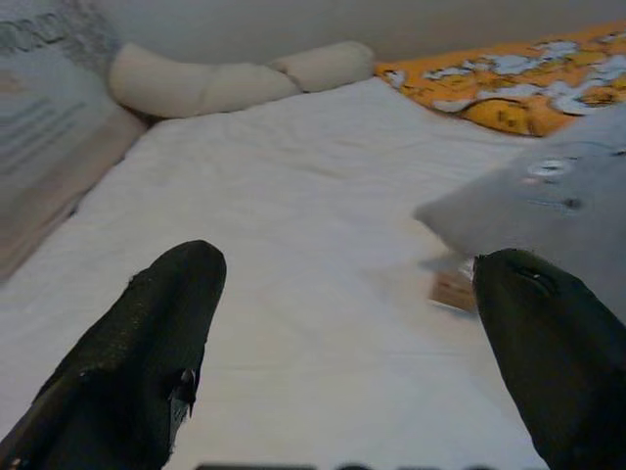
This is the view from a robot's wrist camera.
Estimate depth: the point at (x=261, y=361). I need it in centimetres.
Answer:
It's roughly 36.3 cm from the lens.
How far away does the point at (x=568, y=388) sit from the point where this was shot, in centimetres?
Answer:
Estimated at 6.7 cm.
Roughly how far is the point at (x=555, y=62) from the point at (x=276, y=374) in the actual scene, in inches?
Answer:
Estimated: 40.8 in.
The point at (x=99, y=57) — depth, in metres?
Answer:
Maybe 1.040 m.
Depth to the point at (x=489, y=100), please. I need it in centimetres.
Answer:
Looks like 75.3 cm.
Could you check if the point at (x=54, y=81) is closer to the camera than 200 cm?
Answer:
yep
